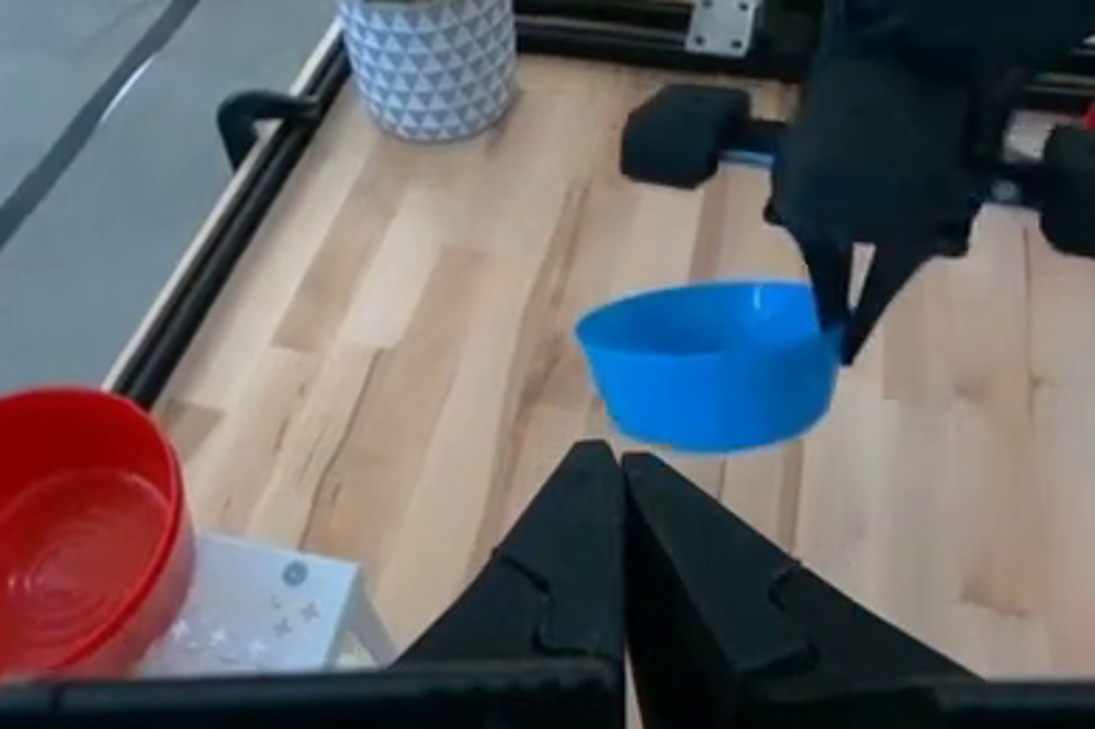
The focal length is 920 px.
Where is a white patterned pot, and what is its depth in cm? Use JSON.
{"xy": [429, 49], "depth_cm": 65.5}
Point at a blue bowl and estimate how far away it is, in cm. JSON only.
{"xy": [722, 361], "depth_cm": 35.0}
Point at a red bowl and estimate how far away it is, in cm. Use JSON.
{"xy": [15, 561], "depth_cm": 36.6}
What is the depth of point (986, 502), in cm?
51.4
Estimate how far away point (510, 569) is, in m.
0.074
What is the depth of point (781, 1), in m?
0.717
